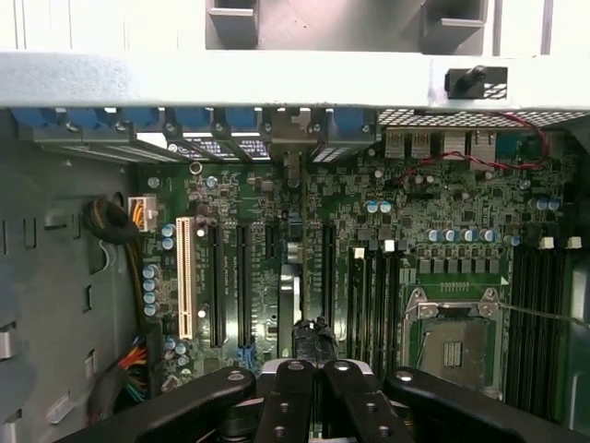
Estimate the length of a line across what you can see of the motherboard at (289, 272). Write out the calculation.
True size ≈ 27.2 cm
Edges: (143, 274), (513, 270)
Apparent size = √((513 − 143)² + (274 − 270)²) = 370 px
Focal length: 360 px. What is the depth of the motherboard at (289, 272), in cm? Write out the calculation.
Distance = focal length × true size / apparent size = 360 × 27.2 / 370 = 26.5 cm
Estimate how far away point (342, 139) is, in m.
0.153
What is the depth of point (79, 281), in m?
0.199
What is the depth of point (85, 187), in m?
0.203
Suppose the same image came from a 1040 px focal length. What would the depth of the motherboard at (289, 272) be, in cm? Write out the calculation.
Distance = focal length × true size / apparent size = 1040 × 27.2 / 370 = 76.5 cm
